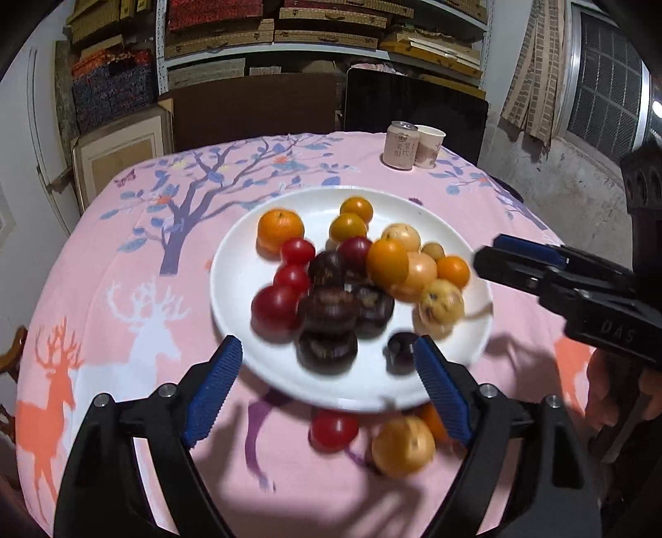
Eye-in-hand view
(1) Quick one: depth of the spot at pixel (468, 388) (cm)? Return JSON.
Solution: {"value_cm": 7.3}
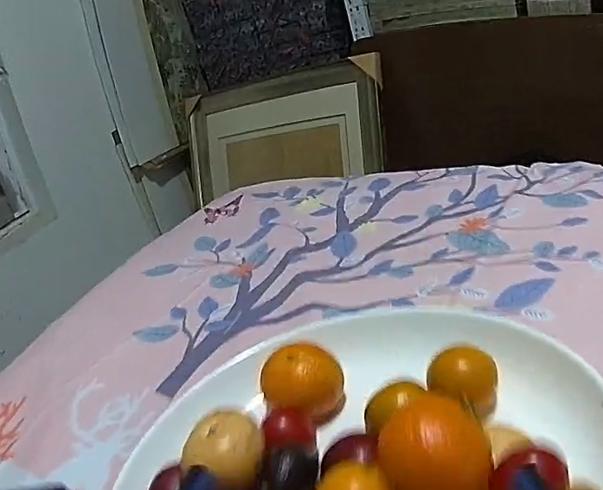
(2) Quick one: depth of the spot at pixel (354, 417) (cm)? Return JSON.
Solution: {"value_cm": 28.7}
